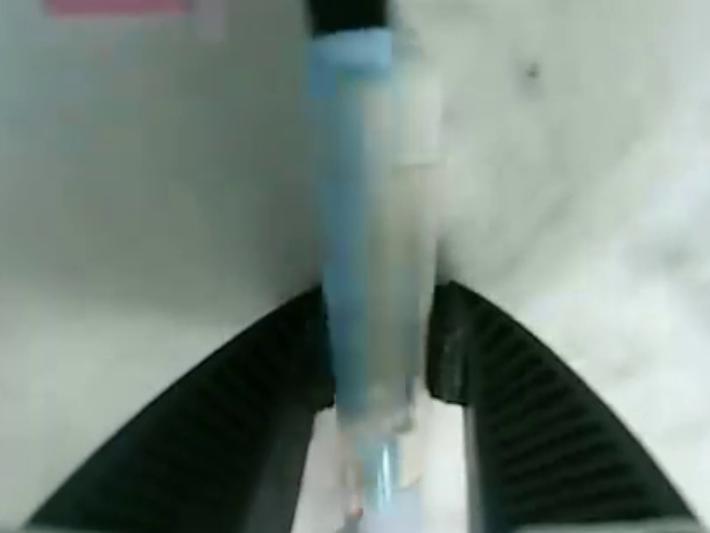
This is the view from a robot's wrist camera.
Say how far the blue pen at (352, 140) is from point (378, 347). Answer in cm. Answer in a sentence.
Going straight from the blue pen at (352, 140) to point (378, 347) covers 3.6 cm.

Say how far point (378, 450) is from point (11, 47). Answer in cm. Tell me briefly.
Going straight from point (378, 450) to point (11, 47) covers 9.1 cm.

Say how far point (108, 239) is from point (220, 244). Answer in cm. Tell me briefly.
Going straight from point (108, 239) to point (220, 244) covers 2.0 cm.

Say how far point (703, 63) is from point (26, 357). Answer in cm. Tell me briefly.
Going straight from point (703, 63) to point (26, 357) covers 13.4 cm.

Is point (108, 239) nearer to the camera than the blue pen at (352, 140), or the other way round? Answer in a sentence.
In the depth comparison of the blue pen at (352, 140) and point (108, 239), the closer one is the blue pen at (352, 140).

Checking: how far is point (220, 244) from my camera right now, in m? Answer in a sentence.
The estimated depth of point (220, 244) from the camera is 0.144 m.

